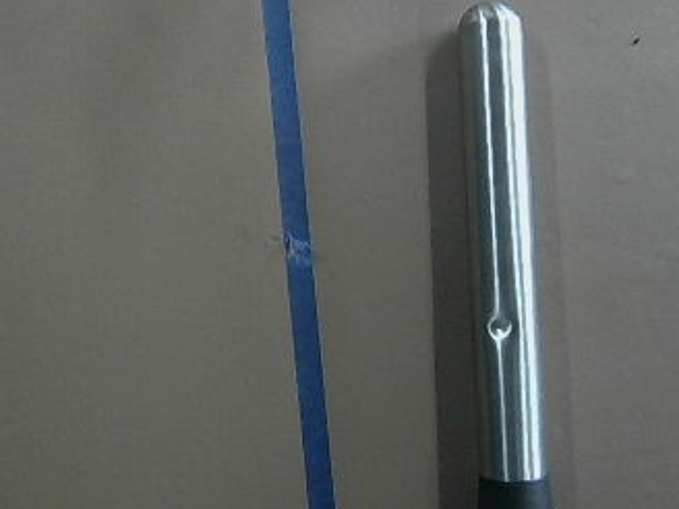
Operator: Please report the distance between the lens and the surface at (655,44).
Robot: 36.1 cm
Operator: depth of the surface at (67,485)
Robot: 36.6 cm
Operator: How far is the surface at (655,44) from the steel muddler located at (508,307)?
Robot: 11.7 cm
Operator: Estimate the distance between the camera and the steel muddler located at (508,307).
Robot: 34.9 cm
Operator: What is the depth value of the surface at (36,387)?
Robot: 36.3 cm
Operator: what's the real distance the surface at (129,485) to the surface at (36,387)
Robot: 5.0 cm
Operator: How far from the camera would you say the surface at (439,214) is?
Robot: 36.3 cm
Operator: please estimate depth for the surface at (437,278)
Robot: 36.5 cm
